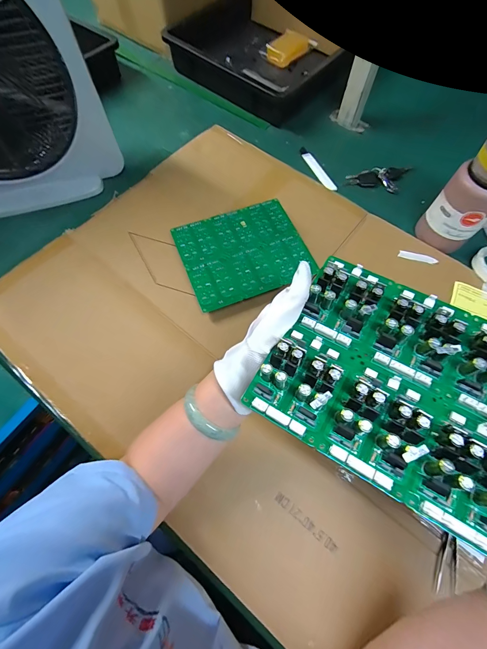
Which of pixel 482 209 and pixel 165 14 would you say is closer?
pixel 482 209

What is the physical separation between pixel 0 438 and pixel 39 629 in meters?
0.47

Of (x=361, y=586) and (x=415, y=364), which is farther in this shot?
(x=361, y=586)

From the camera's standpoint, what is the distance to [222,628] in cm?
28.5

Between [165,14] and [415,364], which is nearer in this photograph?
[415,364]

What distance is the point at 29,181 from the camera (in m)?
0.55

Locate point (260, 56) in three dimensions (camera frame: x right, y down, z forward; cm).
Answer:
(4.3, -70.0, 77.8)

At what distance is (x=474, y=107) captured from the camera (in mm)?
689

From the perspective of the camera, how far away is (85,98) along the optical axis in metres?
0.48

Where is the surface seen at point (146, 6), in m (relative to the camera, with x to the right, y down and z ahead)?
(-0.232, -0.758, 0.709)

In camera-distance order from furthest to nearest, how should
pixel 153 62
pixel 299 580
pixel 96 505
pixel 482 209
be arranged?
pixel 153 62
pixel 482 209
pixel 299 580
pixel 96 505

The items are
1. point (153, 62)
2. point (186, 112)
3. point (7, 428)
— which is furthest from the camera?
point (153, 62)

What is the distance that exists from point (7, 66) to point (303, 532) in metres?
0.75

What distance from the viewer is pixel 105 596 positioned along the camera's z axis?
0.20 meters

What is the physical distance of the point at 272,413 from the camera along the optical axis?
0.801ft

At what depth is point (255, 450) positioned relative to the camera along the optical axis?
0.40m

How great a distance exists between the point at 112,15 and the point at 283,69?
0.48m

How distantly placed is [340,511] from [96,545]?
0.949 feet

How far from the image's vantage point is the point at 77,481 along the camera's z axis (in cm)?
27.8

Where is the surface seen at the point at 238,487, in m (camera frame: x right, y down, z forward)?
(-0.006, 0.209, 0.382)

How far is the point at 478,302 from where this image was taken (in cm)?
50.0

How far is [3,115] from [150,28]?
0.51 metres

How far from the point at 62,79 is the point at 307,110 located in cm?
49.8
